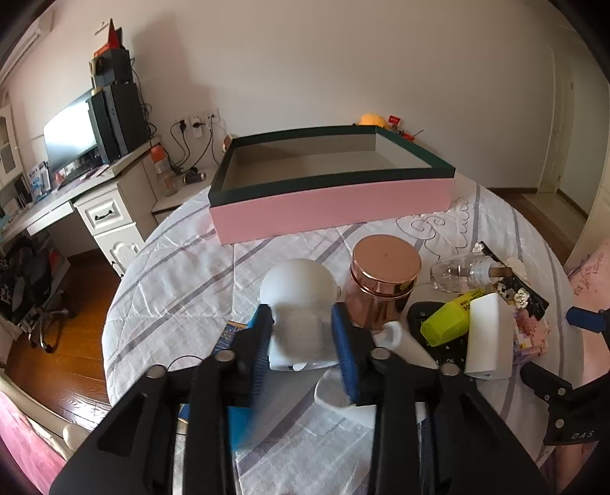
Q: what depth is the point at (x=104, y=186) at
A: 674 millimetres
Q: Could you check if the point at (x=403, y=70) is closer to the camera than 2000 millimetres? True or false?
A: true
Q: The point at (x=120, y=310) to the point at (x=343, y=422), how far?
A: 213 millimetres
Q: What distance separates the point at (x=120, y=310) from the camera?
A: 174 millimetres
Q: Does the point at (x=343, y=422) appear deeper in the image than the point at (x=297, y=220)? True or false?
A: false
